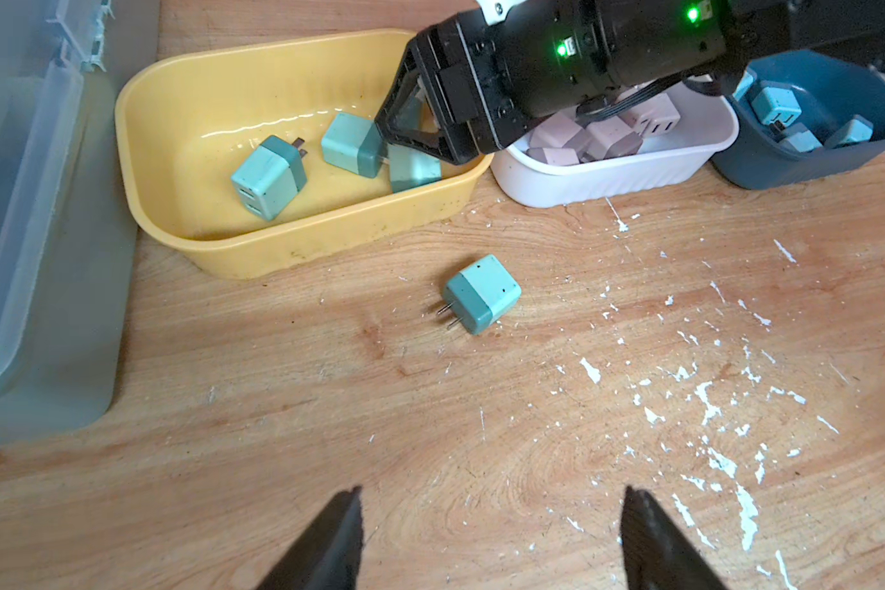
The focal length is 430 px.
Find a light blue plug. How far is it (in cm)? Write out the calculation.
Location: (482, 292)
Opposite edges: (455, 314), (507, 271)
Size in pixels = √((507 - 455)² + (314 - 271)²) = 67 px
Physical size ≈ 4.9 cm
Depth = focal length · physical size / size in pixels = 430 · 4.9 / 67 = 31.4 cm
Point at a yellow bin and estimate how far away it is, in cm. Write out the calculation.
Location: (199, 108)
Opposite edges: (289, 41), (319, 256)
Size in pixels = √((319 - 289)² + (256 - 41)²) = 217 px
Physical size ≈ 16.7 cm
Depth = focal length · physical size / size in pixels = 430 · 16.7 / 217 = 33.1 cm
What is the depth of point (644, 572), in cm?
8.4
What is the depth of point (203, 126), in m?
0.352
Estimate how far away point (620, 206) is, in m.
0.415
